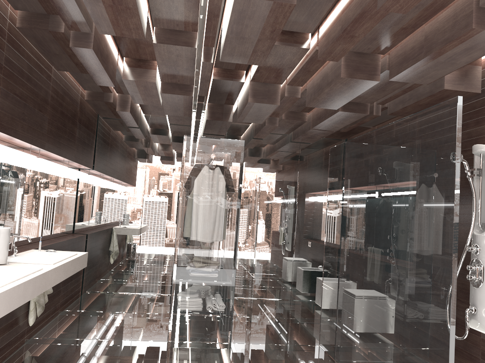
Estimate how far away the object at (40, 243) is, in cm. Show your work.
Edges: (40, 236), (39, 251)
Physical span ~ 13.3 cm
Span in the image = sqrt((40 - 39)**2 + (251 - 236)**2) = 15 px
Focal length ~ 420 px
Distance = focal length * physical span / span in the image = 420 * 13.3 / 15 = 372.4 cm
